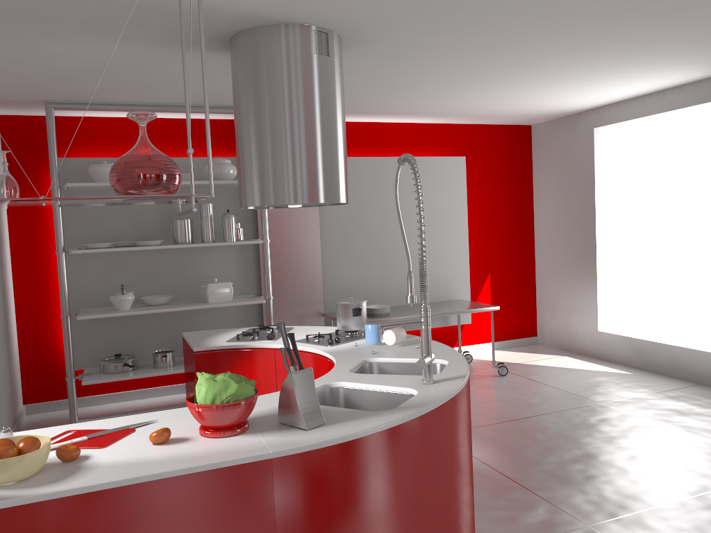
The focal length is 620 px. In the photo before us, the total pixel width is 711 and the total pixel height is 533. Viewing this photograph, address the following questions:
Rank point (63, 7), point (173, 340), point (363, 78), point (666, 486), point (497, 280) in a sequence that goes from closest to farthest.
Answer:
1. point (63, 7)
2. point (666, 486)
3. point (363, 78)
4. point (173, 340)
5. point (497, 280)

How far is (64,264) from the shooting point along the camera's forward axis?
4.89 m

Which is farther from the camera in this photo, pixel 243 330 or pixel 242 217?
pixel 242 217

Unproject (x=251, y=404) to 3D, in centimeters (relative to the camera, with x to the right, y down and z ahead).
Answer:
(-33, 44, 194)

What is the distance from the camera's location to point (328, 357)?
3.15m

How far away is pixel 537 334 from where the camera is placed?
24.2 feet

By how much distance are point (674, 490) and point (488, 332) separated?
150 inches

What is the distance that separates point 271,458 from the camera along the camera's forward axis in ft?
5.83

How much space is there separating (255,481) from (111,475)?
0.39 metres

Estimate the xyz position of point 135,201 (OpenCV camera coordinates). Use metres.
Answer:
(-0.68, -0.20, 1.89)

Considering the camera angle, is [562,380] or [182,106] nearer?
[182,106]

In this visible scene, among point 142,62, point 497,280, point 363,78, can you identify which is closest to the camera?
point 142,62

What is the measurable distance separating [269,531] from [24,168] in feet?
15.3

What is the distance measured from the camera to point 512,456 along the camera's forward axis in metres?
3.94

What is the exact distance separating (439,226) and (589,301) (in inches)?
70.6

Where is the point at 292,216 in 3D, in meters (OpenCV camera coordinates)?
(-0.59, -0.48, 5.83)

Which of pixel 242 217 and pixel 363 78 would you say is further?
pixel 242 217

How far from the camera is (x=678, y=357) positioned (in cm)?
555

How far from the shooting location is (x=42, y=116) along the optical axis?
535 cm

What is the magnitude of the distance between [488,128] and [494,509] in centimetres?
481

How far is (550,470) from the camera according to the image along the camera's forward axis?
3.70 metres

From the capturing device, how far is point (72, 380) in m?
4.93

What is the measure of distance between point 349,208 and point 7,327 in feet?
10.4
